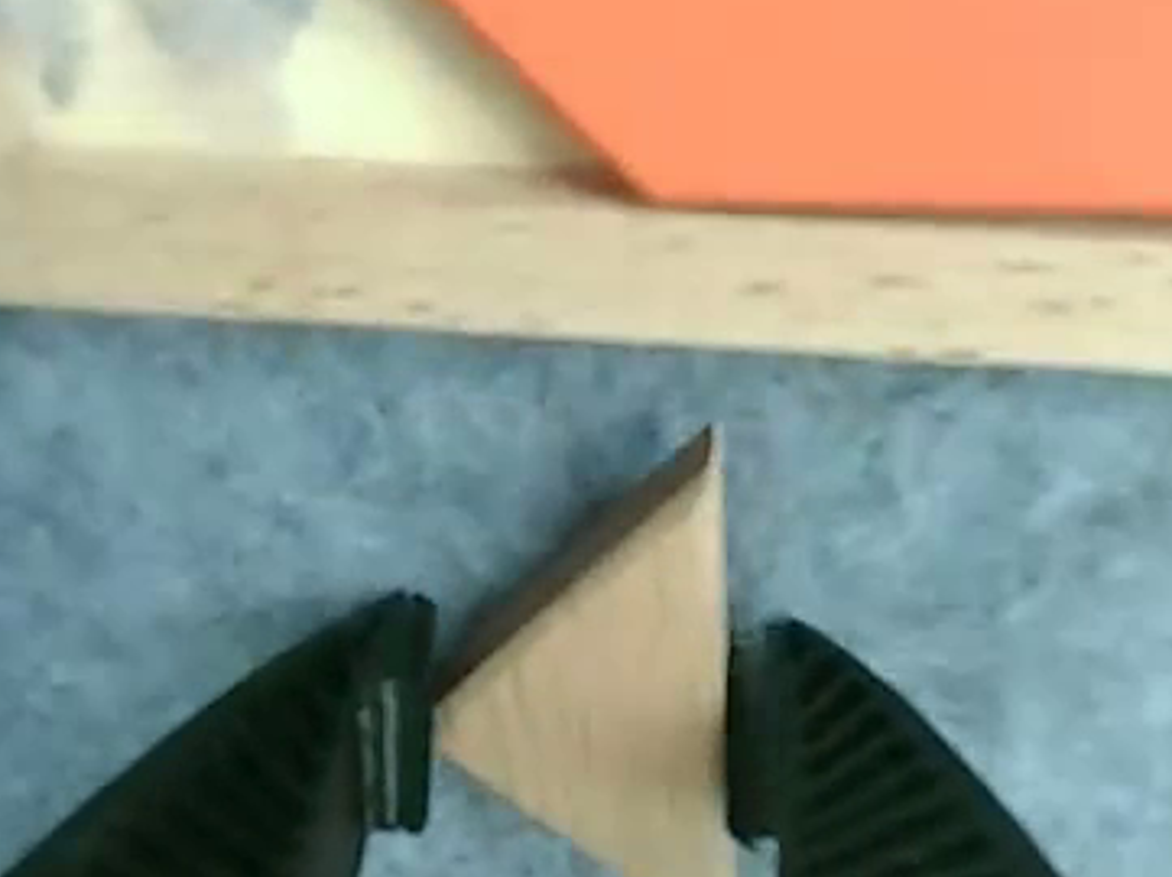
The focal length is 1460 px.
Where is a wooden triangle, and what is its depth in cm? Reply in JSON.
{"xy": [641, 729], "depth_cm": 10.6}
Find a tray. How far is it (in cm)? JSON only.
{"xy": [452, 245], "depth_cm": 8.6}
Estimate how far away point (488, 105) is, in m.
0.088
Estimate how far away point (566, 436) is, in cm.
10.1
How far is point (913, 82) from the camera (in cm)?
8.2
